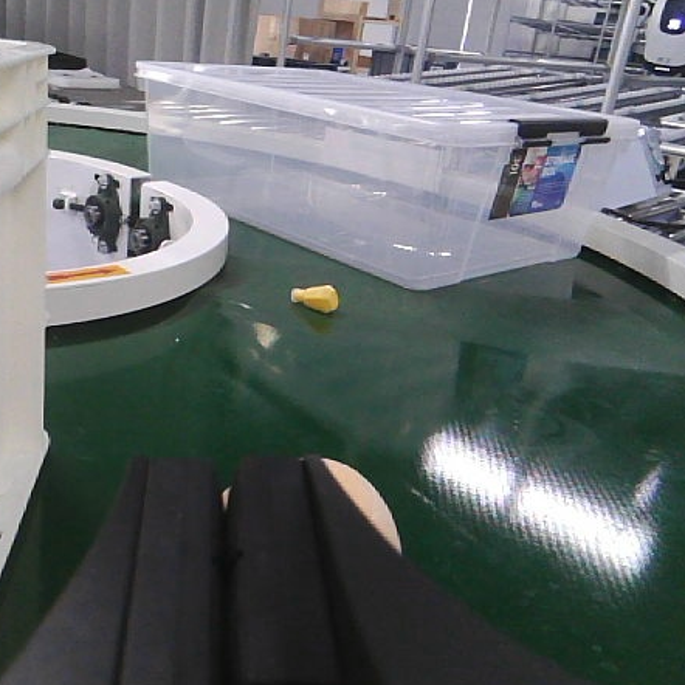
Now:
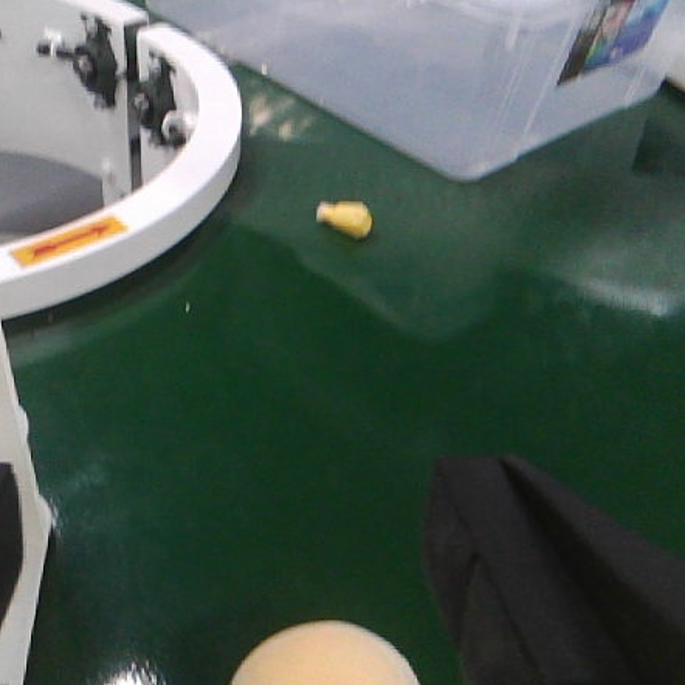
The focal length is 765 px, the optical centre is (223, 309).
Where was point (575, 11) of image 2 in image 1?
[497, 146]
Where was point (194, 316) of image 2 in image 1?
[183, 345]
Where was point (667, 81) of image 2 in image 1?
[585, 246]
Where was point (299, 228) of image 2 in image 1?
[276, 305]
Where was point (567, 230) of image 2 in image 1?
[507, 322]
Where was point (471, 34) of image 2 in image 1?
[416, 163]
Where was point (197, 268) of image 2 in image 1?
[186, 322]
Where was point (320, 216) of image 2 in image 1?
[293, 296]
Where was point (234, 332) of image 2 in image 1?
[217, 358]
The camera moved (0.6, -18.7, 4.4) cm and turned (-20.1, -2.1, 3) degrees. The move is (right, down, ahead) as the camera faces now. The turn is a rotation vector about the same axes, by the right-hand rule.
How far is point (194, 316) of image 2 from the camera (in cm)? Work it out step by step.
Same point in image 1: (183, 345)
Lens distortion: small
Corrected for the turn = (183, 345) rotated by (20.1, 2.1, -3) degrees = (205, 71)
Disparity in y = 71 - 316 = -245 px
Pixels from centre = 71 - 309 = -238 px
Depth = (focal length * move down - pixels from centre * move ahead) / disparity = (765 * (-18.7) - (-238) * 4.4) / (-245) = (-14305.5 - (-1047.2)) / (-245) = -13258.3 / (-245) = 54.1 cm
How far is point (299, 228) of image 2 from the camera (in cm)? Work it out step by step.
Same point in image 1: (276, 305)
Lens distortion: small
Corrected for the turn = (276, 305) rotated by (20.1, 2.1, -3) degrees = (301, 20)
Disparity in y = 20 - 228 = -208 px
Pixels from centre = 20 - 309 = -289 px
Depth = (focal length * move down - pixels from centre * move ahead) / disparity = (765 * (-18.7) - (-289) * 4.4) / (-208) = (-14305.5 - (-1271.6)) / (-208) = -13033.9 / (-208) = 62.7 cm
